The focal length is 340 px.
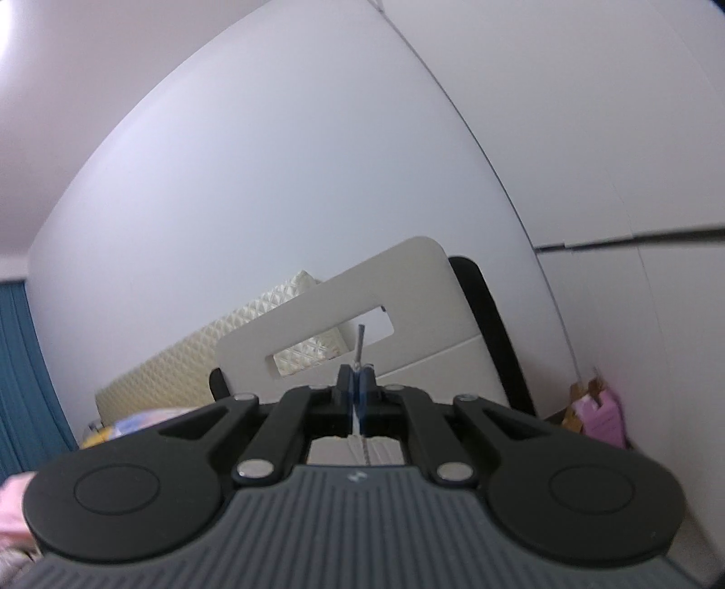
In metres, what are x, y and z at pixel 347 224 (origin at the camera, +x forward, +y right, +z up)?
(1.345, -0.029, 0.273)

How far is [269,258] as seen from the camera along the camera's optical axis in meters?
1.433

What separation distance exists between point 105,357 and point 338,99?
2114mm

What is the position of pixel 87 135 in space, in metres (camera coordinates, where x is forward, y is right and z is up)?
(1.575, -1.828, 1.071)

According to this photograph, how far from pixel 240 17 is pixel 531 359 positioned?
2.303 metres

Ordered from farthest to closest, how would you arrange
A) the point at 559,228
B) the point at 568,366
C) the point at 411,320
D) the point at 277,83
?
the point at 277,83
the point at 568,366
the point at 559,228
the point at 411,320

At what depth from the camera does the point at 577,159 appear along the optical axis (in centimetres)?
55.6

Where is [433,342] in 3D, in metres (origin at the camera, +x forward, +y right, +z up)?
(0.303, 0.072, -0.046)

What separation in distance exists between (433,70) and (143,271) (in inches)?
69.72

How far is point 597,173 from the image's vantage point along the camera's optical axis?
506 millimetres

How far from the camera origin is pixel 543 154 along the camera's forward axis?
2.314ft

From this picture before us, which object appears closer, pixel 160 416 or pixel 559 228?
pixel 559 228

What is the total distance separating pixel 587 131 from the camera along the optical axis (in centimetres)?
46.4

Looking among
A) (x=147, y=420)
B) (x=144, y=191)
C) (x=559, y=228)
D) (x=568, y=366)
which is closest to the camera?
(x=559, y=228)

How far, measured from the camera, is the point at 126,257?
1662 millimetres

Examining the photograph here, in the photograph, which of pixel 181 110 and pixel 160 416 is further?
pixel 181 110

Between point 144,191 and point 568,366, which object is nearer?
point 568,366

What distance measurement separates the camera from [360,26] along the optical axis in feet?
4.077

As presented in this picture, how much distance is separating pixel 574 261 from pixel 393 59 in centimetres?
112.3

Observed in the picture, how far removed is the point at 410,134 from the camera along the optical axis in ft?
4.108

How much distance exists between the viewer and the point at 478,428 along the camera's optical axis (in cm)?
7.0

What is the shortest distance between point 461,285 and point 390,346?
3.47 inches

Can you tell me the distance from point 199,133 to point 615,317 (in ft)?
6.201
